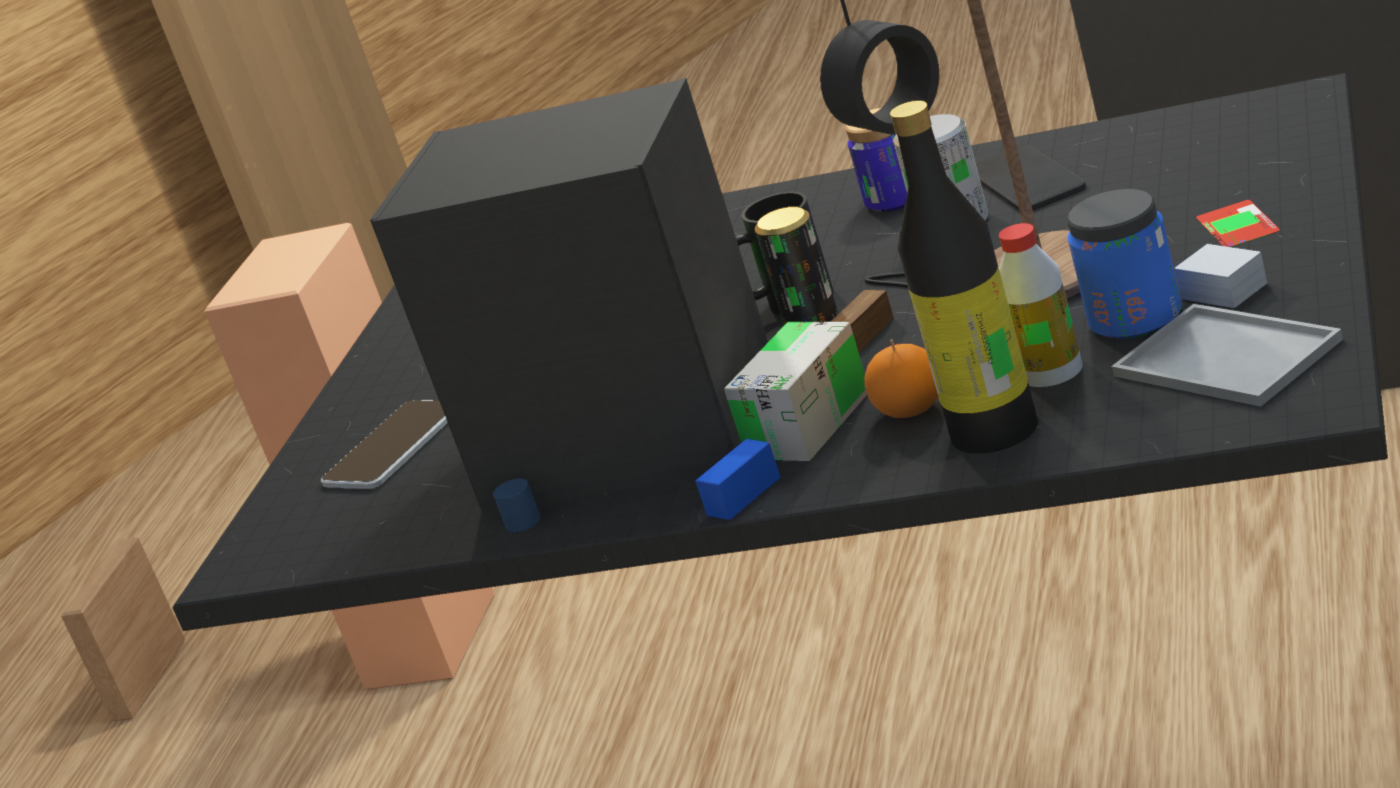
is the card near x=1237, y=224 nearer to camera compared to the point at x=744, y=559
Yes.
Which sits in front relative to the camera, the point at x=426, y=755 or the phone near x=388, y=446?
The phone near x=388, y=446.
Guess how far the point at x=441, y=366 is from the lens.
2.07 m.
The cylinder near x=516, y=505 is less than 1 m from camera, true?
No.
